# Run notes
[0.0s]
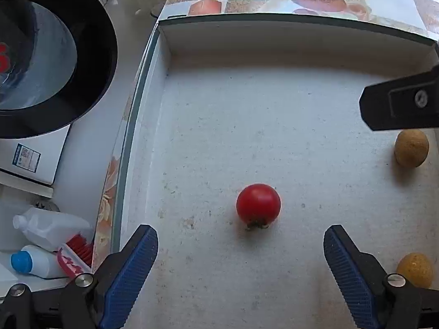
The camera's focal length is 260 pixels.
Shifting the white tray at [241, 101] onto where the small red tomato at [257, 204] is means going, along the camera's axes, 0.8 centimetres right, 6.1 centimetres down and 4.1 centimetres back.
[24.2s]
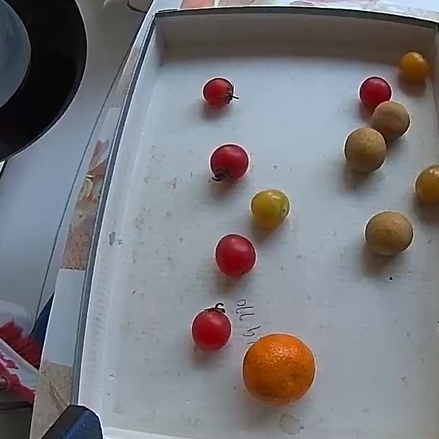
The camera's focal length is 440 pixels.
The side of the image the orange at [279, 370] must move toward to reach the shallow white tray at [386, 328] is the right.
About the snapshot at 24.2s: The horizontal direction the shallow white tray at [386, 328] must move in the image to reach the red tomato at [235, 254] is left.
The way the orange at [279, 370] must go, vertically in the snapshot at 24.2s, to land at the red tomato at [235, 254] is up.
